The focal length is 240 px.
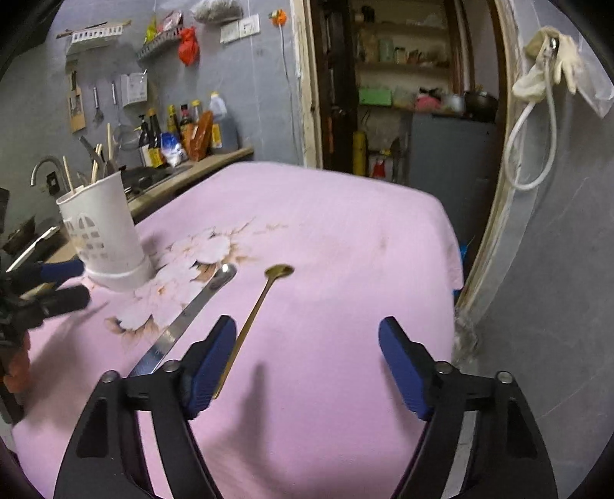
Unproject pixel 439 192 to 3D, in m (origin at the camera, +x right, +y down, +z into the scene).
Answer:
(0.665, -0.315, 0.996)

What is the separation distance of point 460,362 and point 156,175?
1.289 metres

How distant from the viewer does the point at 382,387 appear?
125 mm

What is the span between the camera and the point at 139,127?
2.510 ft

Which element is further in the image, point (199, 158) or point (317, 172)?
point (199, 158)

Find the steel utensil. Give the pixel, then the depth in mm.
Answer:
[184,323], 186 mm

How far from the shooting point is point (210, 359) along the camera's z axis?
3.16 inches

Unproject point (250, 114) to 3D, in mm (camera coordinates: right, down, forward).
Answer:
(-202, -534, 757)

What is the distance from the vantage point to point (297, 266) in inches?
9.25

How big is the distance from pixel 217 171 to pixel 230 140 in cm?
15.8

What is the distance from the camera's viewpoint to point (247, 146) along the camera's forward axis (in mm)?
845

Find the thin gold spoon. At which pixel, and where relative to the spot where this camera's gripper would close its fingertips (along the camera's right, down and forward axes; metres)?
(250,319), offset (-0.045, 0.015, 0.056)

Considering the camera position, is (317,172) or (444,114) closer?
(317,172)

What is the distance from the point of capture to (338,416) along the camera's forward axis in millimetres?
114

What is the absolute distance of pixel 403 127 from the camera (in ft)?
3.627

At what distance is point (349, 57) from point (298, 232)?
1.693m

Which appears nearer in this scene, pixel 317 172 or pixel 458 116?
pixel 317 172

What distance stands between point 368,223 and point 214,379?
0.252 meters

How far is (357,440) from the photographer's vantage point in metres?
0.099
